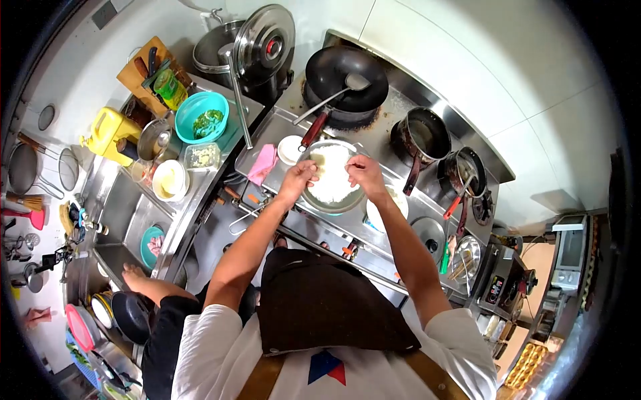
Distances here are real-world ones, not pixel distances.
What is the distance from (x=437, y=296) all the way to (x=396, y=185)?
56.3 centimetres

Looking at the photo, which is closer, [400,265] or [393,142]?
[400,265]

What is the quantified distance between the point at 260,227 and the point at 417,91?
3.112ft

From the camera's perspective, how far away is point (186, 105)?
61.9cm

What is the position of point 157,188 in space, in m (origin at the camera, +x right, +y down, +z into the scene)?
(-0.590, -0.051, 0.620)

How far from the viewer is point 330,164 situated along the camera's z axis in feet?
2.258

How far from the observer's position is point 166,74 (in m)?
0.477

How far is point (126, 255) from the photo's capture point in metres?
1.274

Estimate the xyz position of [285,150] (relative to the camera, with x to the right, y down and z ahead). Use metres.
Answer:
(-0.096, -0.185, 0.725)

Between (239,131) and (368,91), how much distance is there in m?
0.540

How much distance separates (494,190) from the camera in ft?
2.778

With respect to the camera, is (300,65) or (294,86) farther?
(300,65)

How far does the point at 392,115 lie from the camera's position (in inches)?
31.44

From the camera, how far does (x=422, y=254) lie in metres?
0.376

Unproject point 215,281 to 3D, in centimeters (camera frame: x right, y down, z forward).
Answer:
(-18.9, 15.6, 35.0)

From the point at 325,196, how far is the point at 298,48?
82.7 cm

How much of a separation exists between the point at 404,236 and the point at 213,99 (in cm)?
82.2

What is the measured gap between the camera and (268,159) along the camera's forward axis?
736 millimetres

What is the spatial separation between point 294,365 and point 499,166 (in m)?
1.457

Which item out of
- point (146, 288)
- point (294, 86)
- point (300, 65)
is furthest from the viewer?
point (300, 65)

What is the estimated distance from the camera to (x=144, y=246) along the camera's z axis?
80.3 centimetres

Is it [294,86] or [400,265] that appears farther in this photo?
[294,86]

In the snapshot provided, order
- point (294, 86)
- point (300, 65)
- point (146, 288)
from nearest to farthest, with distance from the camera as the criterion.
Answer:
1. point (146, 288)
2. point (294, 86)
3. point (300, 65)
